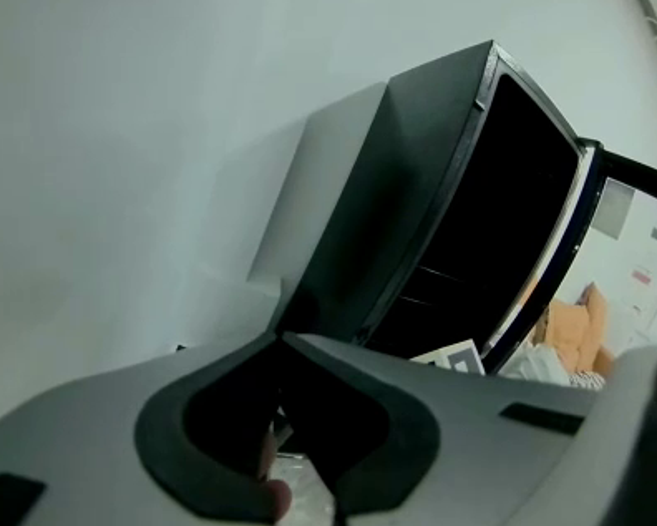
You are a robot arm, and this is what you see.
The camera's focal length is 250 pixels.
Q: Camera-to-pixel [262, 156] range? Use centimeters. Answer in JSON.
A: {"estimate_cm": 52.2}
Q: What is the distance between the camera and pixel [173, 344]? Use centimeters. Answer in JSON.
A: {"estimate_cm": 68.4}
Q: Tell which is farther away: pixel [55, 73] or pixel [282, 125]. Answer in JSON.
A: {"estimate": "pixel [282, 125]"}
Q: distance from pixel [282, 125] to pixel [173, 344]? Use centimeters. Answer in JSON.
A: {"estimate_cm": 71.3}
